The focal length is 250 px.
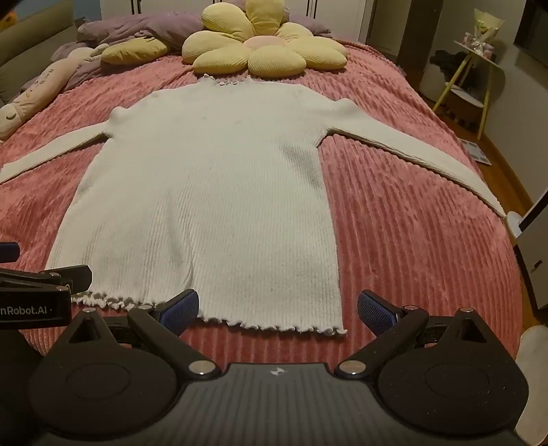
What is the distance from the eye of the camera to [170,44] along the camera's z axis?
0.706 meters

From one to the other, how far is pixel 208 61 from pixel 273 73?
0.583 feet

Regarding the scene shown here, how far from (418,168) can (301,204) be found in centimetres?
21.9

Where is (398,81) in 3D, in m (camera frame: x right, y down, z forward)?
(0.378, -0.470, 0.630)

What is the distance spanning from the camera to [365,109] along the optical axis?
479 millimetres

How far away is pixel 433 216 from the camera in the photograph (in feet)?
0.993

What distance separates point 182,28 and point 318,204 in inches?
34.41

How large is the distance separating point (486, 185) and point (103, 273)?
2.099ft

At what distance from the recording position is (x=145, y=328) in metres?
0.071

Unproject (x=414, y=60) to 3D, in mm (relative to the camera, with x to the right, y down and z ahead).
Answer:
(1837, -2292, 2478)

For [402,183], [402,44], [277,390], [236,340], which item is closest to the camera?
[277,390]

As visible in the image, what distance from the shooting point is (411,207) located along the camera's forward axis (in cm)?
31.0

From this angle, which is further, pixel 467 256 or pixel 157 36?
pixel 157 36

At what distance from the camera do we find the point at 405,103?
51.9 centimetres

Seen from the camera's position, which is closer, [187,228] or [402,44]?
[187,228]

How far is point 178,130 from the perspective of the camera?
39.1 cm

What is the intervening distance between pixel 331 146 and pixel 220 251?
0.790 ft

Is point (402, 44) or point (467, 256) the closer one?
point (467, 256)

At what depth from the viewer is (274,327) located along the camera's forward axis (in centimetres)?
22.3

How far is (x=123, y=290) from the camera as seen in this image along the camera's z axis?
0.763 ft

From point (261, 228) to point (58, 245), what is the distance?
0.276 m

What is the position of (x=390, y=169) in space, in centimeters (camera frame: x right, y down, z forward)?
(17.1, -9.4, 35.0)

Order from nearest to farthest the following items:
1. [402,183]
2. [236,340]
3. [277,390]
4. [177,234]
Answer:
[277,390] < [236,340] < [177,234] < [402,183]
